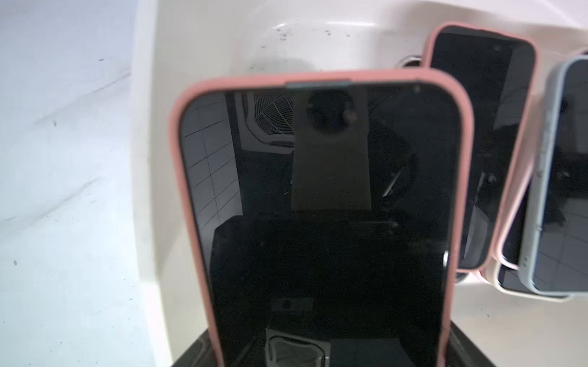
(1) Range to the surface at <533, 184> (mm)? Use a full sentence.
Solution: The estimated depth of the surface at <533, 184> from the camera is 148 millimeters.
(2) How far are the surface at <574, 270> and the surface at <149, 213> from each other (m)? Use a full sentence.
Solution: The actual distance between the surface at <574, 270> and the surface at <149, 213> is close to 0.267 meters.
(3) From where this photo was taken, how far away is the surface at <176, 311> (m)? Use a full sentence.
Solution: The range from the camera to the surface at <176, 311> is 0.131 meters.
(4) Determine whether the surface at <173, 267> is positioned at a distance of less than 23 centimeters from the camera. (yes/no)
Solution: Yes
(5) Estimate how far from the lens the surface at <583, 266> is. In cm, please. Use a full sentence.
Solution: The surface at <583, 266> appears at a camera distance of 14.8 centimeters.
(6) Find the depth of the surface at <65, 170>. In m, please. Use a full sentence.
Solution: The surface at <65, 170> sits 0.191 meters from the camera.
